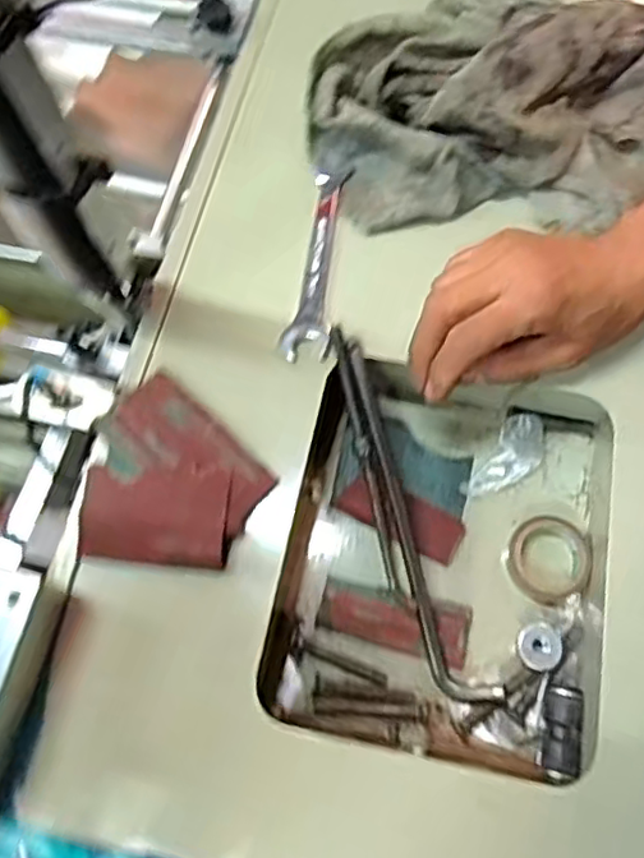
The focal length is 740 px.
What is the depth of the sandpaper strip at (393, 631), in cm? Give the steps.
Edge pixels: (321, 598), (468, 640)
True span across the view ~ 8.4 cm
Span in pixels = sqrt((468 - 321)**2 + (640 - 598)**2) = 153 px
Distance = focal length * true span / span in pixels = 740 * 8.4 / 153 = 40.6 cm
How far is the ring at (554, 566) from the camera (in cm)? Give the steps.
Edge pixels: (549, 514), (549, 607)
True span across the view ~ 5.2 cm
Span in pixels = 607 - 514 = 93 px
Distance = focal length * true span / span in pixels = 740 * 5.2 / 93 = 41.4 cm
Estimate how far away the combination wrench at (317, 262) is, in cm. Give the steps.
Edge pixels: (335, 180), (294, 363)
True span across the view ~ 11.3 cm
Span in pixels = sqrt((335 - 294)**2 + (363 - 180)**2) = 188 px
Distance = focal length * true span / span in pixels = 740 * 11.3 / 188 = 44.5 cm
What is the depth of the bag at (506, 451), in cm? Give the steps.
Edge pixels: (533, 413), (468, 500)
True span across the view ~ 6.5 cm
Span in pixels = sqrt((533 - 468)**2 + (500 - 413)**2) = 109 px
Distance = focal length * true span / span in pixels = 740 * 6.5 / 109 = 44.1 cm
